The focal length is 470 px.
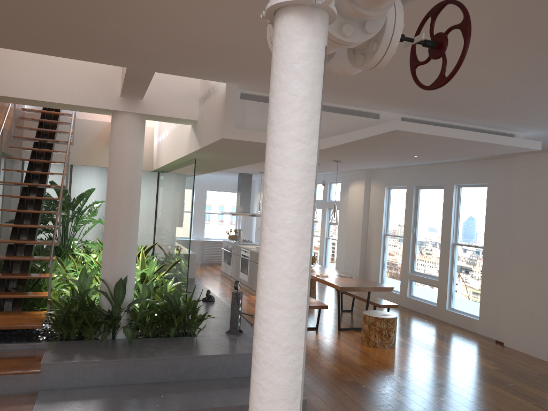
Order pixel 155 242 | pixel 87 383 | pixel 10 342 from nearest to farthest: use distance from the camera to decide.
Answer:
pixel 87 383 < pixel 10 342 < pixel 155 242

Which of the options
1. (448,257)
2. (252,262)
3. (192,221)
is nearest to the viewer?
(448,257)

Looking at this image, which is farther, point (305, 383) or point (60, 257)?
point (60, 257)

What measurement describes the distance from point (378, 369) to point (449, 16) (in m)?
4.14

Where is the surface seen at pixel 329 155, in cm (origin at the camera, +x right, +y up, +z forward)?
(79, 70, 667)

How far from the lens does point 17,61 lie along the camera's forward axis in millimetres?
4260

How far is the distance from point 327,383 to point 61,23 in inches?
155

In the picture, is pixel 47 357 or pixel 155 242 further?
pixel 155 242

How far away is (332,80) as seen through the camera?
351cm

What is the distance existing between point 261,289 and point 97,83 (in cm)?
418

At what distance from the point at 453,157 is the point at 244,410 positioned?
401cm

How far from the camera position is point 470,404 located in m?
4.50

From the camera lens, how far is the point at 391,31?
1254 mm

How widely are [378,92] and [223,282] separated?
762 centimetres

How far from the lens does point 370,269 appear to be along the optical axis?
1032cm

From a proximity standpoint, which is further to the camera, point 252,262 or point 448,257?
point 252,262

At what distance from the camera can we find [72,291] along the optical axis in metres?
4.68

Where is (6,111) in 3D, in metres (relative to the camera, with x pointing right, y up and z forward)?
(-3.70, 1.30, 6.55)

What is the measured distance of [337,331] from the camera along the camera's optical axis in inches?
272

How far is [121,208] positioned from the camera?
4611 millimetres

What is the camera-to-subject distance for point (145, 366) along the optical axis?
13.4ft

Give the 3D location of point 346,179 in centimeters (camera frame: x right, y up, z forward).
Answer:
(177, 65, 1158)

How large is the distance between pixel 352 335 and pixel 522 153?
345 centimetres
